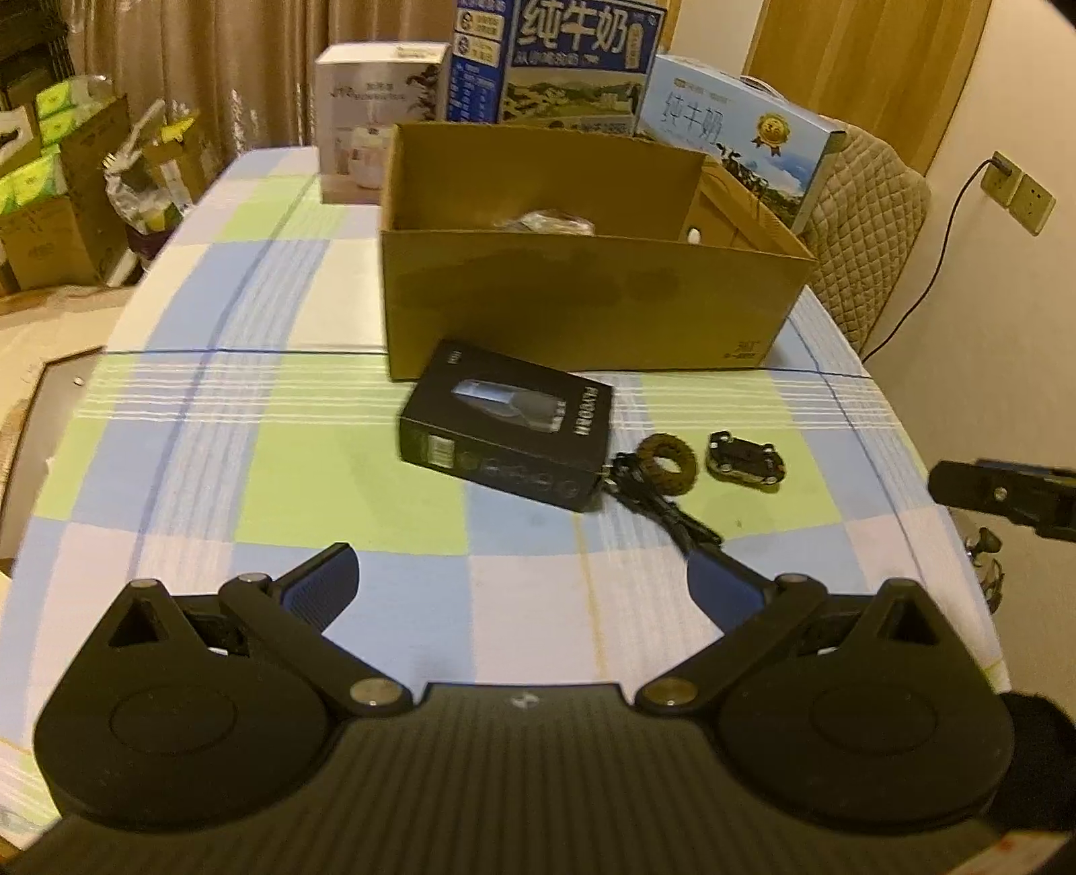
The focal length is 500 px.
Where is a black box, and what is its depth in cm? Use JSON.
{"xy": [508, 423], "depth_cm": 30.3}
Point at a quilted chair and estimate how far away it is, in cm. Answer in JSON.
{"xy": [867, 248], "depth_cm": 77.7}
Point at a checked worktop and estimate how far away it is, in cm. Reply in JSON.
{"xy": [201, 438], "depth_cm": 30.9}
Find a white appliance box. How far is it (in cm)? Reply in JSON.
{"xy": [377, 121], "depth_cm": 44.8}
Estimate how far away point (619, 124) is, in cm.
52.0
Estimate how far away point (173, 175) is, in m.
0.796
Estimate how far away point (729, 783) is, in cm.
4.2
